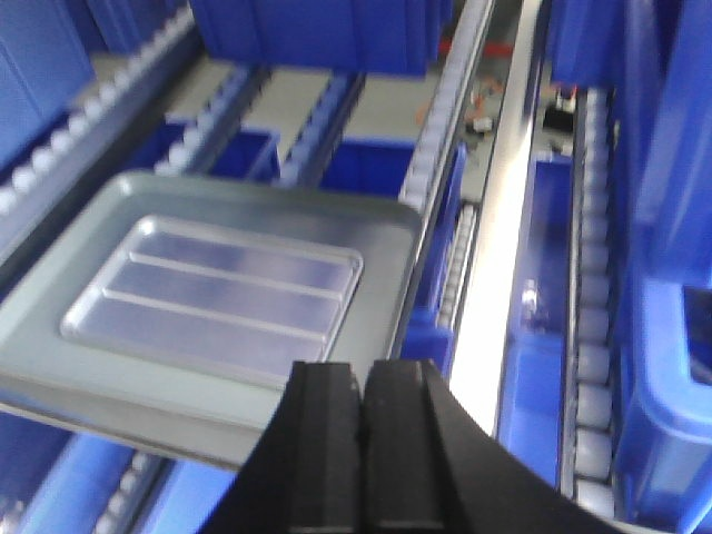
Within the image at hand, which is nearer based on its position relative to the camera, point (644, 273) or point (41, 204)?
point (644, 273)

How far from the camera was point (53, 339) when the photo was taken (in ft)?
1.388

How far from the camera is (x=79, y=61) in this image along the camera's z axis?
722 mm

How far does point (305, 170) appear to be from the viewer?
2.221ft

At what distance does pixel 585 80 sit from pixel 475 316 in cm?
38.2

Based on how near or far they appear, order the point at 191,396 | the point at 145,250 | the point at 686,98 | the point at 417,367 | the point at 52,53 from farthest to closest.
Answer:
the point at 52,53 > the point at 145,250 > the point at 191,396 > the point at 686,98 > the point at 417,367

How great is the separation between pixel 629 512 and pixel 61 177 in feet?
1.922

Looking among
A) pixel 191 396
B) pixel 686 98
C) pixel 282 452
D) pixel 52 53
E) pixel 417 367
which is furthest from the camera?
pixel 52 53

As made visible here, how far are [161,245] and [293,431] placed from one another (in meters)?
0.432

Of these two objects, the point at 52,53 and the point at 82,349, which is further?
the point at 52,53

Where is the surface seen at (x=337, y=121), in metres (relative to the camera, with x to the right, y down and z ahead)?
(-0.023, -0.159, 0.695)

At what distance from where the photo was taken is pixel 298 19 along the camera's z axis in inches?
26.77

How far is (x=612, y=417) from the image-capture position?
0.388 metres

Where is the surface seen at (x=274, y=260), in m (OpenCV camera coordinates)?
(-0.069, 0.011, 0.466)

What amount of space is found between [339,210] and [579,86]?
37.2cm

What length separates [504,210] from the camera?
50.6cm

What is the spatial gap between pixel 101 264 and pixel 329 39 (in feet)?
1.287

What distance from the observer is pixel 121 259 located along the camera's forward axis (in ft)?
1.565

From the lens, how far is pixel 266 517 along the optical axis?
71 millimetres

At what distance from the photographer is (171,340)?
41.5cm

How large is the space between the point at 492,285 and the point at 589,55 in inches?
13.73

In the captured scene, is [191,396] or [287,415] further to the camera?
[191,396]

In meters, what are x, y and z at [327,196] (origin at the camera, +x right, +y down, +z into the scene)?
(-0.026, -0.048, 0.506)
